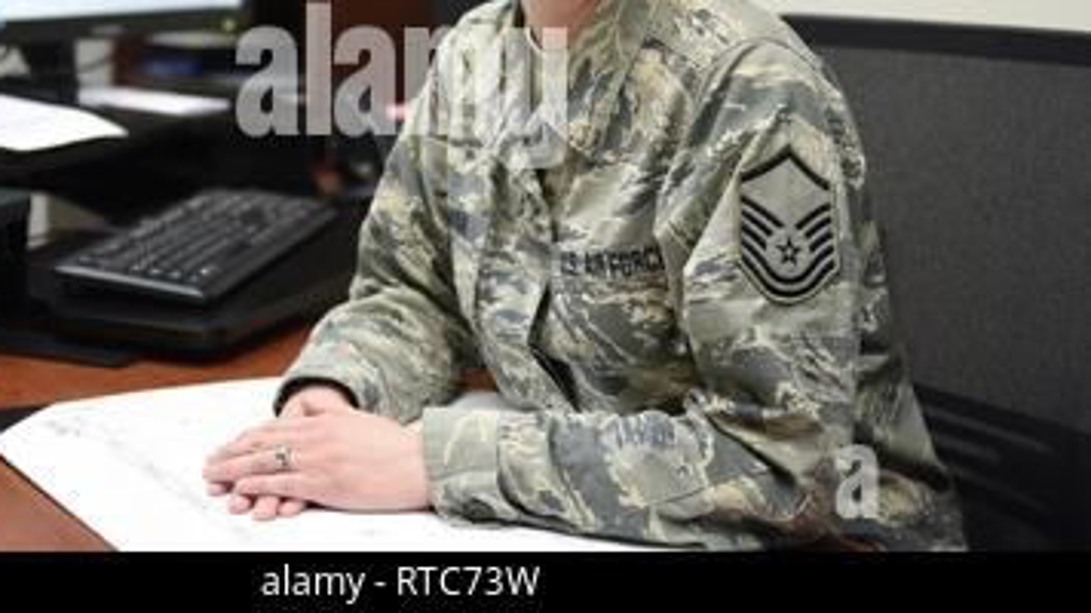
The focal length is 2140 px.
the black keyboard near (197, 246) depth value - 2.311 meters
